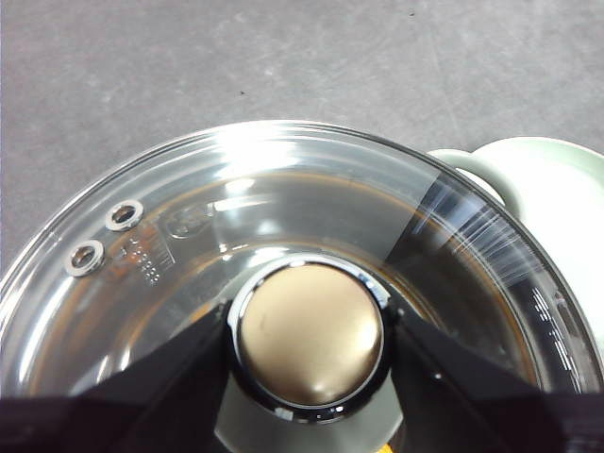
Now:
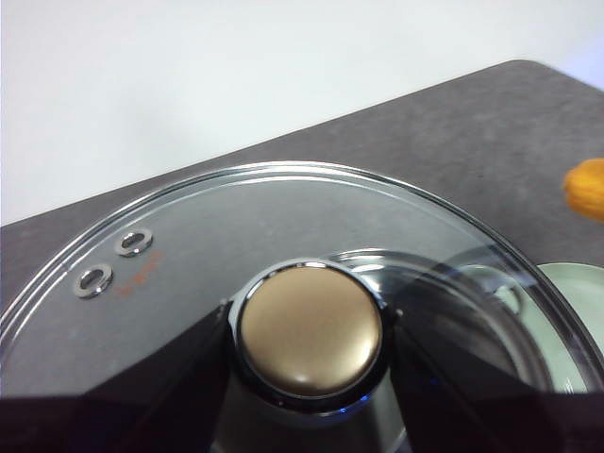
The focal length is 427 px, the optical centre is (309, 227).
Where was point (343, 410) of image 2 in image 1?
moved
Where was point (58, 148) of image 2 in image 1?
out of view
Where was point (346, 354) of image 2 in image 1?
moved
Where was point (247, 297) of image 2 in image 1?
moved
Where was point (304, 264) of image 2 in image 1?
moved
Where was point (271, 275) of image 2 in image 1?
moved
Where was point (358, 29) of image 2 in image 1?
out of view
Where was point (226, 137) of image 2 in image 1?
out of view
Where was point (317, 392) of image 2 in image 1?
moved
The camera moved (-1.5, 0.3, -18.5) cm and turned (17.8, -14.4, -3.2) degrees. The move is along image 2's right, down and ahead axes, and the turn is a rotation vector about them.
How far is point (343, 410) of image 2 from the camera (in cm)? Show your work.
Match in image 1: it moved, so can't triangulate
Depth by eye ≈ 9.9 cm
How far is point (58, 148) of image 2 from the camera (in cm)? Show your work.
Match in image 1: out of view, so can't triangulate
Depth by eye ≈ 65.6 cm
